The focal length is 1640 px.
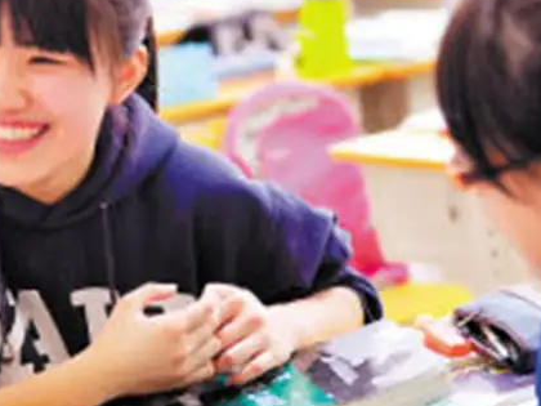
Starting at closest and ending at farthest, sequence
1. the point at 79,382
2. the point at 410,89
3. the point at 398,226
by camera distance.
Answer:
the point at 79,382 → the point at 398,226 → the point at 410,89

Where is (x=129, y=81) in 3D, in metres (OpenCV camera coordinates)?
(-0.17, -0.14, 1.95)

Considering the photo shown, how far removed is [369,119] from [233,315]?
2.25m

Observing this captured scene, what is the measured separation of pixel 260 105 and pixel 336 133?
0.66 ft

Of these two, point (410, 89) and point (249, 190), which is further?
point (410, 89)

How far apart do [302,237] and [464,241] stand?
1.10 meters

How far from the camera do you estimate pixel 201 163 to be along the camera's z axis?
202 cm

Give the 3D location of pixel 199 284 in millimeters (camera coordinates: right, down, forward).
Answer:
(-88, 100, 2026)

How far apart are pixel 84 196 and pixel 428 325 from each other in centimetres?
43

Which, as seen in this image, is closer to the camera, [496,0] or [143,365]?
[496,0]

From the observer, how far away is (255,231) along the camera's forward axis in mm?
2026

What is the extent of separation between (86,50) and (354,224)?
1511mm

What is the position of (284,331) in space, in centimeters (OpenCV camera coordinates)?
(2, 15, 186)

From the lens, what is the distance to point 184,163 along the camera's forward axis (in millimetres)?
2008

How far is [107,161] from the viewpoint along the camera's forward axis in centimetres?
194

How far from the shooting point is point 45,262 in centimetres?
192

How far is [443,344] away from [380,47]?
7.04 feet

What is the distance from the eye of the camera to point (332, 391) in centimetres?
173

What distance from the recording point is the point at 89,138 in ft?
6.20

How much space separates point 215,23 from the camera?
4.10 meters

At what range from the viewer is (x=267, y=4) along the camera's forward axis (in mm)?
4251

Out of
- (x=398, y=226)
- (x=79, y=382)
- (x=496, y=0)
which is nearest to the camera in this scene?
(x=496, y=0)

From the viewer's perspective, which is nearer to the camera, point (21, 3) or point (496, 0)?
point (496, 0)
